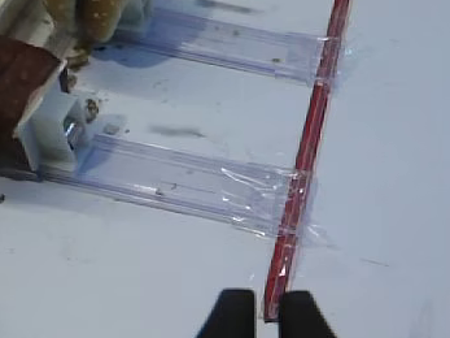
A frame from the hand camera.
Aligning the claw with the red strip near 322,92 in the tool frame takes 0.03 m right and 0.03 m down.
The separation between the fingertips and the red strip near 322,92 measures 0.26 m.
